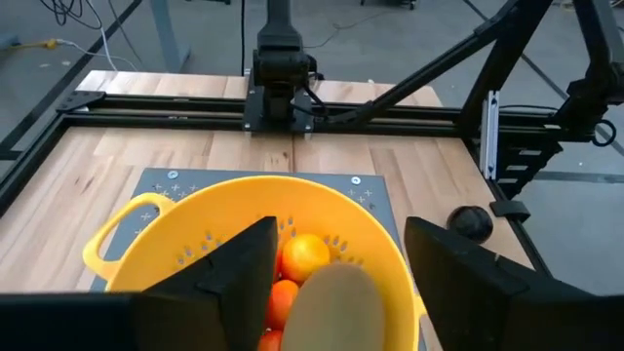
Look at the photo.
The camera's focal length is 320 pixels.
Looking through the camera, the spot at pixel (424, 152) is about 580 mm away.
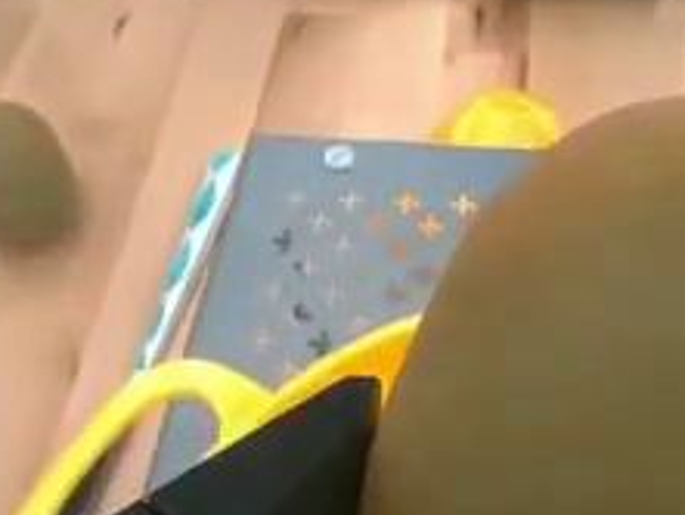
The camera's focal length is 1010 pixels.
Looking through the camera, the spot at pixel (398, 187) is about 296 mm away.
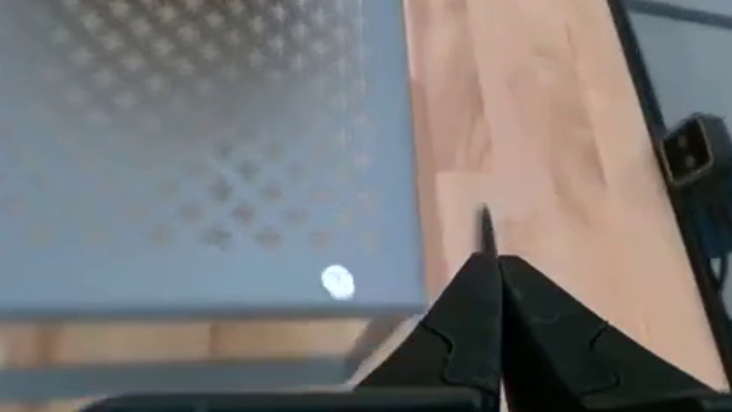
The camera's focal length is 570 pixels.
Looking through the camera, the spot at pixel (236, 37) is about 216 mm away.
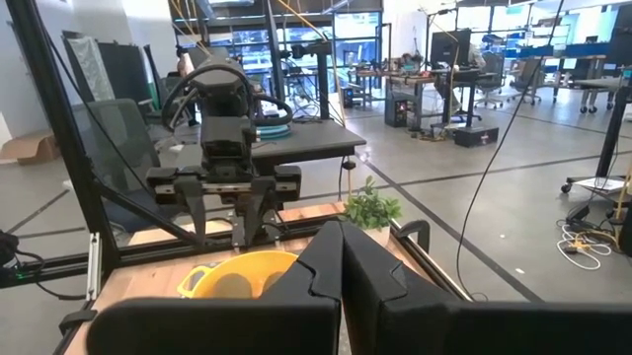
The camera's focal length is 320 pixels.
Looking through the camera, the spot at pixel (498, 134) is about 4396 mm away.
